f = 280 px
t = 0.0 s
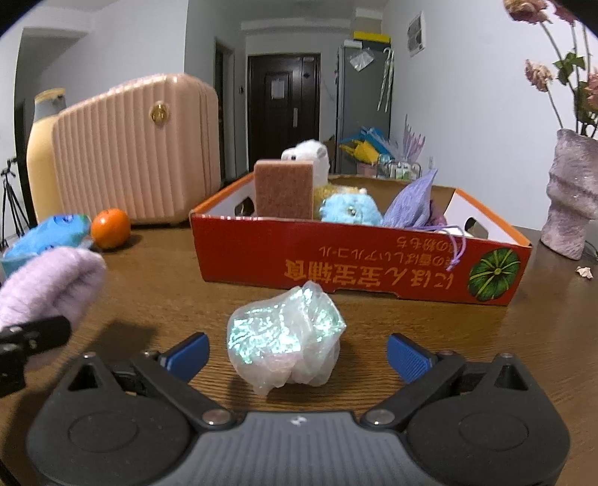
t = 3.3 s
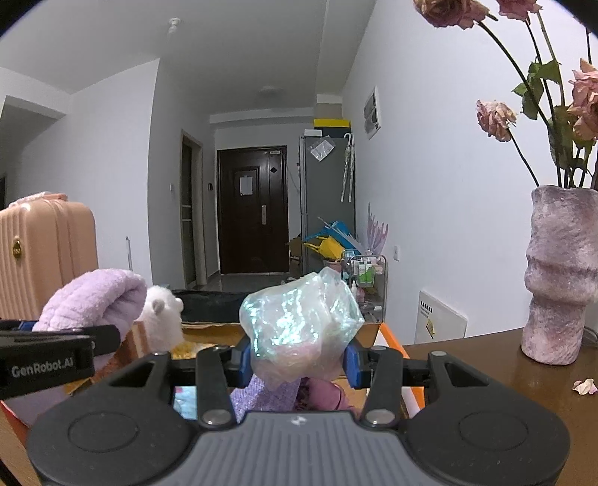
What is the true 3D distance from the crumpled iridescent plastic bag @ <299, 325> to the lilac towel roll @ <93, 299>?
Just about 13.7 cm.
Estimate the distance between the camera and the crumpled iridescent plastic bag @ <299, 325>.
Close to 11.7 cm.
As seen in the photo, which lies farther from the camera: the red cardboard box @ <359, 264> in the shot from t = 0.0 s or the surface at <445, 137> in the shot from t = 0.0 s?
Probably the surface at <445, 137> in the shot from t = 0.0 s.
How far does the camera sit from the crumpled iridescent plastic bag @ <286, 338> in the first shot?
The depth is 13.6 cm.
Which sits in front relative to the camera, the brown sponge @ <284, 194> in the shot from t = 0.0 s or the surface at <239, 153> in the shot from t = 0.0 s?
The brown sponge @ <284, 194> in the shot from t = 0.0 s is in front.
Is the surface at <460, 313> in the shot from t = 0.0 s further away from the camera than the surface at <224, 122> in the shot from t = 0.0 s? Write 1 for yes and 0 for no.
0
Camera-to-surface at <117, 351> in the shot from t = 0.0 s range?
It's roughly 17.8 cm from the lens.
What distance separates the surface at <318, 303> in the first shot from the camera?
14.9 cm or so.
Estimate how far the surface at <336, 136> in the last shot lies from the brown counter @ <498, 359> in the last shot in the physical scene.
Around 281.8 cm, point to point.
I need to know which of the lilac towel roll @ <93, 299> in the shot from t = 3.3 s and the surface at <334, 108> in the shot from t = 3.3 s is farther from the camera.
The surface at <334, 108> in the shot from t = 3.3 s is farther.
